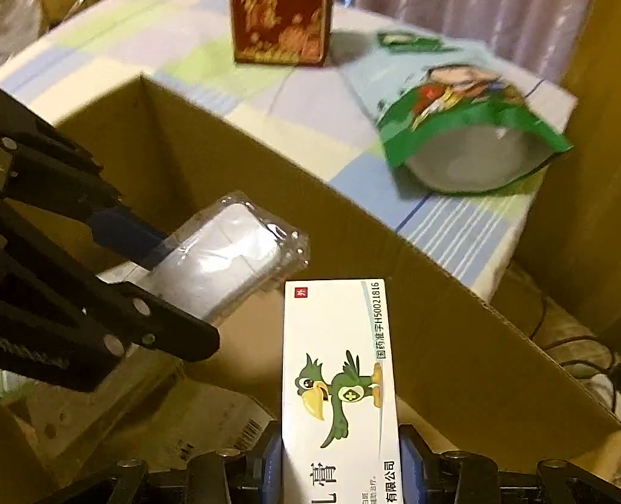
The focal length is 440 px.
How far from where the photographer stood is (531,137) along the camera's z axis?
1.105 ft

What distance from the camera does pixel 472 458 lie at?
86mm

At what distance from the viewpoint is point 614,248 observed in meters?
0.603

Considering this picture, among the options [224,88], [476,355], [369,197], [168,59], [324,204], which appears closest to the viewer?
[476,355]

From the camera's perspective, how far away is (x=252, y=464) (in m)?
0.096

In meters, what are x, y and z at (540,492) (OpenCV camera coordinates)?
(0.044, 0.045, 0.069)

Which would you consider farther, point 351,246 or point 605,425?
point 351,246

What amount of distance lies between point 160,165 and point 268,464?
27.5cm

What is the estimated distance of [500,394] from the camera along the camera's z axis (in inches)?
6.97

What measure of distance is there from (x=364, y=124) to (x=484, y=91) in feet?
0.411

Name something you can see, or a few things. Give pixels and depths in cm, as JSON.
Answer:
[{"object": "red box", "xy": [281, 3], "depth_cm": 42.3}, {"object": "cardboard box", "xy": [438, 297], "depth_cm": 17.6}, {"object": "checked tablecloth", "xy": [116, 44], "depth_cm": 56.1}, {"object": "green snack bag", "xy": [454, 121], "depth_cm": 32.1}, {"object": "bagged remote", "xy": [230, 253], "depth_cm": 17.8}, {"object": "green parrot", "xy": [340, 387], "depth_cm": 12.6}]

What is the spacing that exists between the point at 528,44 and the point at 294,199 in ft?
4.372

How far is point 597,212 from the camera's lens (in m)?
0.587

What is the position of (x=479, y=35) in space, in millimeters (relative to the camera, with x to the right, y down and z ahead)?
(525, -728, 1276)

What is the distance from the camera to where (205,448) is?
0.194 meters

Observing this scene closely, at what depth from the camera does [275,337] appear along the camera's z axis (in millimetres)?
285

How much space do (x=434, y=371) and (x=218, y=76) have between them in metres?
0.412

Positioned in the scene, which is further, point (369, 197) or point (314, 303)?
point (369, 197)
